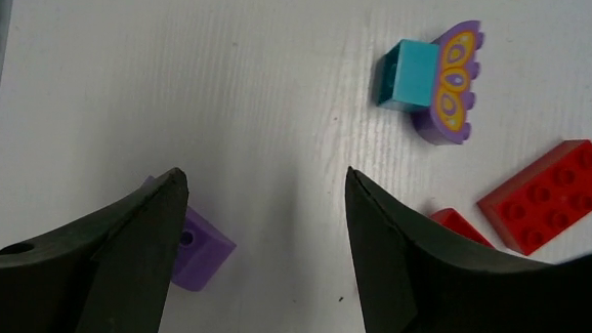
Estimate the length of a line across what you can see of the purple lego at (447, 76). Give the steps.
Real size ≈ 6.0 cm
Endpoints: (437, 143), (455, 26)
Size in pixels = √((455 − 437)² + (143 − 26)²) = 118 px
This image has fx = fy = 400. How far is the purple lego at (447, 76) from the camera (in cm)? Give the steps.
Distance = focal length × real size / size in pixels = 400 × 6.0 / 118 = 20.3 cm
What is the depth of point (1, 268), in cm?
5.2
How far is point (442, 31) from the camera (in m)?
0.231
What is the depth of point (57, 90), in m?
0.232
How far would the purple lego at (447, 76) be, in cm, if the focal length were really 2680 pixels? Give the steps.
Distance = focal length × real size / size in pixels = 2680 × 6.0 / 118 = 136.3 cm
